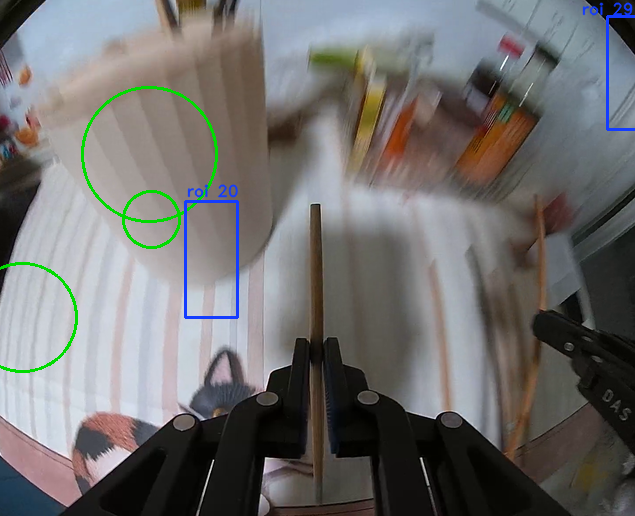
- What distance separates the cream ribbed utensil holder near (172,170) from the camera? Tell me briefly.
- 12.9 centimetres.
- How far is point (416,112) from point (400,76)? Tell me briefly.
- 5.2 centimetres or so.
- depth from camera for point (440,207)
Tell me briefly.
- Point (440,207) sits about 35.0 centimetres away.
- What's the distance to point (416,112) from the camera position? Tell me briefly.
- Roughly 25.2 centimetres.
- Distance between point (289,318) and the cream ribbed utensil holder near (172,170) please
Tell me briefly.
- I'd say 17.7 centimetres.
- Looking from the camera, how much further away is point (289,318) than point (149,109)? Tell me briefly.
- The gap is 16.5 centimetres.
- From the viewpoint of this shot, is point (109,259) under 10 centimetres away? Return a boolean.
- False
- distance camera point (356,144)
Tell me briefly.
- About 27.3 centimetres.
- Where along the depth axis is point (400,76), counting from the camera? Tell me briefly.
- Around 21.1 centimetres.
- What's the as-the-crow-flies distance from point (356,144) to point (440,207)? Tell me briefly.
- Just about 16.1 centimetres.
